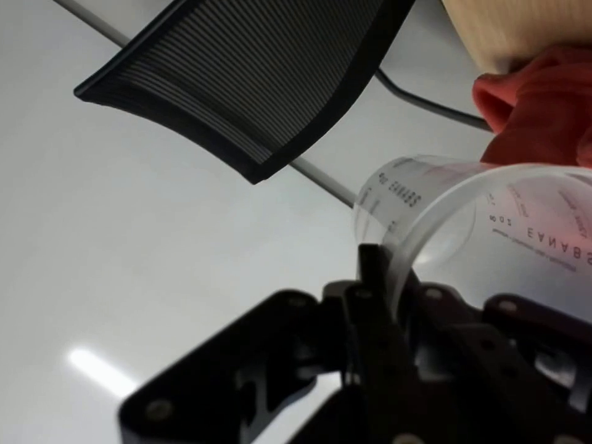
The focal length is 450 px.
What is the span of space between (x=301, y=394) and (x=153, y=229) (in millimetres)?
997

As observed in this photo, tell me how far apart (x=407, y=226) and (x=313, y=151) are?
886mm

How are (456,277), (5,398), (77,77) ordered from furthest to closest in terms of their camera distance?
1. (5,398)
2. (77,77)
3. (456,277)

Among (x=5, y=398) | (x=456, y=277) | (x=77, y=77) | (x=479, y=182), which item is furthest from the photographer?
(x=5, y=398)

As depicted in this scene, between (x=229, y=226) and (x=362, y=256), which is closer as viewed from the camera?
(x=362, y=256)

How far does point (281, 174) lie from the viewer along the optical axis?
1044 millimetres

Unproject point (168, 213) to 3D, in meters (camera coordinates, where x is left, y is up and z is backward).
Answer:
(0.298, 0.019, -1.054)

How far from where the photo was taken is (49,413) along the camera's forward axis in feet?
3.761

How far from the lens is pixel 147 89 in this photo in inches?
22.27

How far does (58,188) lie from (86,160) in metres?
0.093

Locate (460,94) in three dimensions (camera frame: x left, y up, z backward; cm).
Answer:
(-37.8, 29.5, -104.6)

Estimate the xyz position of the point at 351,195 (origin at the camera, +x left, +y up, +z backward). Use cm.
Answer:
(-12.7, 6.2, -104.3)

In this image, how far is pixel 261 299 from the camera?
1.098 meters

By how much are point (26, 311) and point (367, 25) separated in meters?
0.998

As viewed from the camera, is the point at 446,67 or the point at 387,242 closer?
the point at 387,242

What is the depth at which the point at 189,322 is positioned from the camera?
111.1 cm

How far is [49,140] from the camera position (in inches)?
39.76

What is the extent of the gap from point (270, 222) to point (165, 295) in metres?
0.311

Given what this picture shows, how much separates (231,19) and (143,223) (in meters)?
0.637

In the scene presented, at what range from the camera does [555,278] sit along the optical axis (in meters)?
0.188

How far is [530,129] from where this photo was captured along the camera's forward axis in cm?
23.7

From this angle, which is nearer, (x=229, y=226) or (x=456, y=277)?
(x=456, y=277)

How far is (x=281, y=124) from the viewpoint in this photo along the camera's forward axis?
30.29 inches
